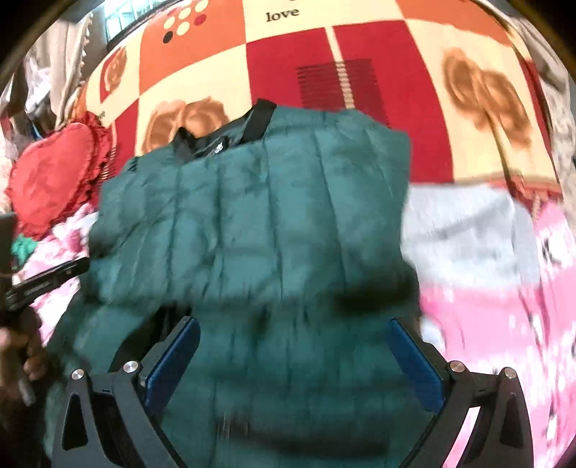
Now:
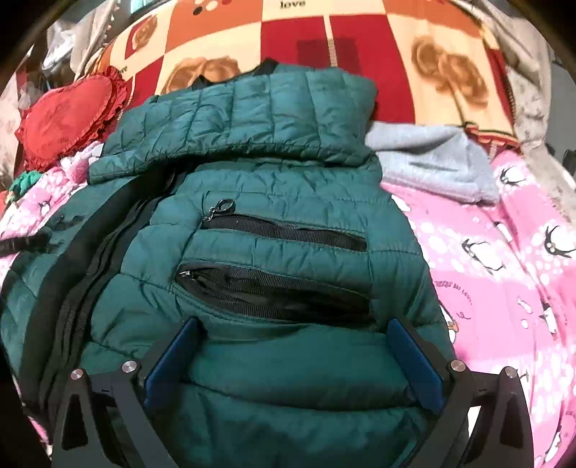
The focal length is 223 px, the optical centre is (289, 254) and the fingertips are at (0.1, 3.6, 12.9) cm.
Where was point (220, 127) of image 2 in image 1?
[209, 262]
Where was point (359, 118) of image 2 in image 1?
[395, 223]
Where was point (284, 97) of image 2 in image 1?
[289, 194]
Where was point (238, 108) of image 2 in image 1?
[228, 218]
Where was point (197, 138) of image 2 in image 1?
[183, 284]
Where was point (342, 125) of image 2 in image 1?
[376, 248]
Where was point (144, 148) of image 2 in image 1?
[125, 277]
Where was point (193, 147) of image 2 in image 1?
[180, 301]
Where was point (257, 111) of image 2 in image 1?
[255, 226]
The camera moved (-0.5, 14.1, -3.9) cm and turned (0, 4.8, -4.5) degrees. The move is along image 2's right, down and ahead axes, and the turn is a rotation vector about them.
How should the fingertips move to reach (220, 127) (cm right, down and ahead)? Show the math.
Same point in image 1: (209, 262)
Lens distortion: too large to triangulate
Estimated depth ≈ 20.9 cm
Right of the camera ≈ -7.7 cm
Down from the camera ≈ -14.0 cm
Offset = (right, down, depth) − fingertips = (-7.7, -14.0, 20.9) − (0.1, 3.6, 12.9) = (-7.8, -17.6, 8.0) cm
Between the fingers? no
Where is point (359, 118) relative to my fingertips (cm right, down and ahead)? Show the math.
Same point in image 1: (395, 223)
Lens distortion: too large to triangulate
Estimated depth ≈ 22.6 cm
Right of the camera ≈ 8.5 cm
Down from the camera ≈ -16.7 cm
Offset = (right, down, depth) − fingertips = (8.5, -16.7, 22.6) − (0.1, 3.6, 12.9) = (8.4, -20.3, 9.7) cm
Between the fingers? no
